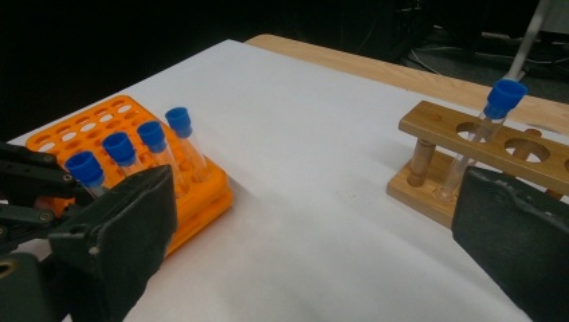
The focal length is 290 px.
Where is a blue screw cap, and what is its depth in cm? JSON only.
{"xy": [176, 116], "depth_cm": 20.9}
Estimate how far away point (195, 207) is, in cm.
23.7
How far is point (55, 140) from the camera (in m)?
0.33
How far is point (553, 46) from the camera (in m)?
1.61
